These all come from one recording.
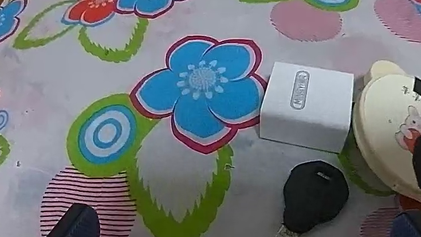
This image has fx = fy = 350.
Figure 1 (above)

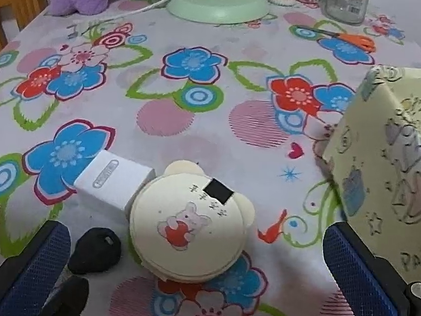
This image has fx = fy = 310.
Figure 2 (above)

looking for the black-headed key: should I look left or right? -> left
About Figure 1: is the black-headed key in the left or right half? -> right
